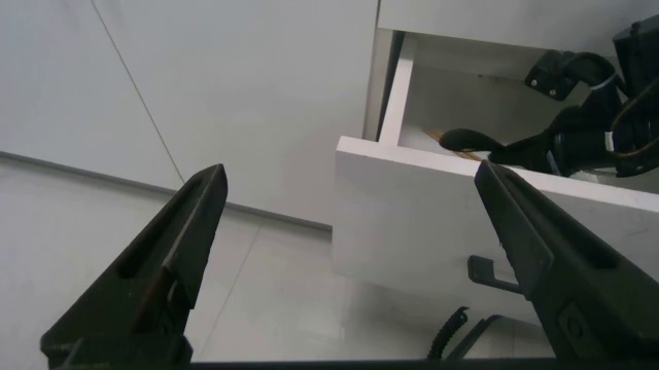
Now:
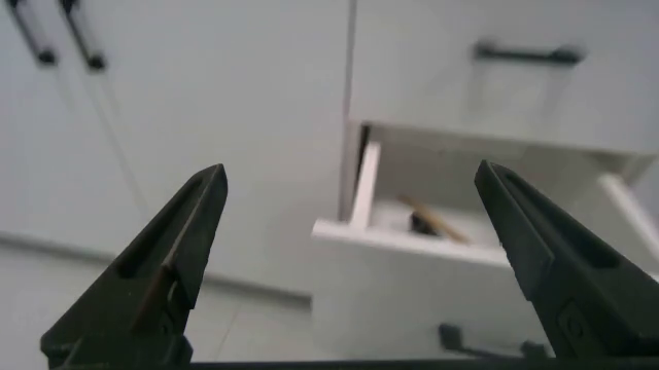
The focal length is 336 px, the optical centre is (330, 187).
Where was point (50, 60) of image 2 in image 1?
out of view
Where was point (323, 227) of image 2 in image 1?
[349, 143]
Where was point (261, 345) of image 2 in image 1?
[279, 272]
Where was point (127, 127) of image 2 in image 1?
[133, 39]
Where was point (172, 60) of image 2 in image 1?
out of view
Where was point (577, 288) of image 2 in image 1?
on the gripper
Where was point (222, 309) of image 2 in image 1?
[241, 237]
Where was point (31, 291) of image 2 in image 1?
[60, 212]
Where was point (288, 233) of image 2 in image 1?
[308, 162]
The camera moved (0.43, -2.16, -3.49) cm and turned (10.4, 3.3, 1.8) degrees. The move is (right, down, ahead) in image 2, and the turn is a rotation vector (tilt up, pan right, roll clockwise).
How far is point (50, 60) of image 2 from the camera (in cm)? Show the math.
Same point in image 1: out of view, so can't triangulate
Depth ≈ 47.4 cm
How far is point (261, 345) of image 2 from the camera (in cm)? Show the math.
Same point in image 1: (279, 272)
Lens distortion: small
Corrected for the turn = (279, 272) rotated by (-10.4, -3.3, -1.8) degrees = (259, 344)
Shift in x = 259 - 261 = -2 px, too small to triangulate
Depth ≈ 72.3 cm
